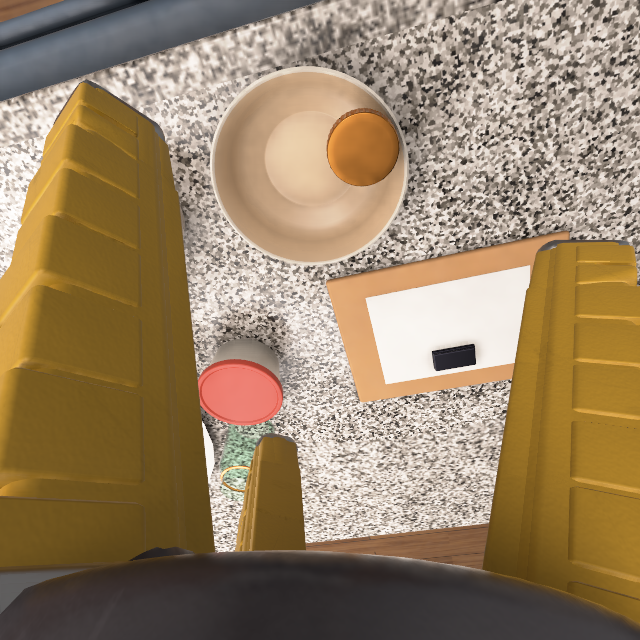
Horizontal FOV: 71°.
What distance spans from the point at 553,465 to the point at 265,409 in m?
0.505

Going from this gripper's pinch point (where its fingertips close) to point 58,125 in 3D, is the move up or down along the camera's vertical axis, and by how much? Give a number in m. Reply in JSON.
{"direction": "up", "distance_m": 0.034}

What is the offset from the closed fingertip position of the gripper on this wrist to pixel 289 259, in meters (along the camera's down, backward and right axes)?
(-0.054, -0.299, -0.031)

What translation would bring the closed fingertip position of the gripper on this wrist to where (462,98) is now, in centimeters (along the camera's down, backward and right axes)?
(-19.1, -26.3, 12.4)

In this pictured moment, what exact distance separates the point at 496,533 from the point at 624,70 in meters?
0.464

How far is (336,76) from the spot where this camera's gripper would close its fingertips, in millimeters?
274

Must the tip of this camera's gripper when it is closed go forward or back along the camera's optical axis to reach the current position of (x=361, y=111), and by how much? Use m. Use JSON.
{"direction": "forward", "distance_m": 0.210}

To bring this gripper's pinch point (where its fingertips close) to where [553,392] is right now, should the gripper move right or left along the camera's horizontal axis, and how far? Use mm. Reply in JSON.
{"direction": "right", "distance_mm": 39}

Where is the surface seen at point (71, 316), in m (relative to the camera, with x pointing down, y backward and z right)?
(0.000, -0.055, -0.030)

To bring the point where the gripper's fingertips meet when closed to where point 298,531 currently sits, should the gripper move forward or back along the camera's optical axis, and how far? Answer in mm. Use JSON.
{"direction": "back", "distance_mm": 18}

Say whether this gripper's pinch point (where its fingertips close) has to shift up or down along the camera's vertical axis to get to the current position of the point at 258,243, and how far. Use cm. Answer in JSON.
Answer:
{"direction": "up", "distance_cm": 6.8}

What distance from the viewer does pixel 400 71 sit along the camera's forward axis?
0.387 metres

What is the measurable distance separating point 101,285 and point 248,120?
37.5cm

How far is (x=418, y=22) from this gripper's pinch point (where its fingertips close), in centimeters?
34.0

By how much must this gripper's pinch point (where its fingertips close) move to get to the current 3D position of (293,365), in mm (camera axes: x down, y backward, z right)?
(64, -454, -36)

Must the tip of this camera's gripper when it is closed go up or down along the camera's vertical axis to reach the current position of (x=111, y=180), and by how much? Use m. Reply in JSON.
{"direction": "up", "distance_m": 0.019}

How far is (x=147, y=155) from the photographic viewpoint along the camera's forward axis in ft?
0.302

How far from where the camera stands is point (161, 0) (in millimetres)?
416

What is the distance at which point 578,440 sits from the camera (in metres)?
0.070

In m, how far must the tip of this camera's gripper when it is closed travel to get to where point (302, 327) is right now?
0.418
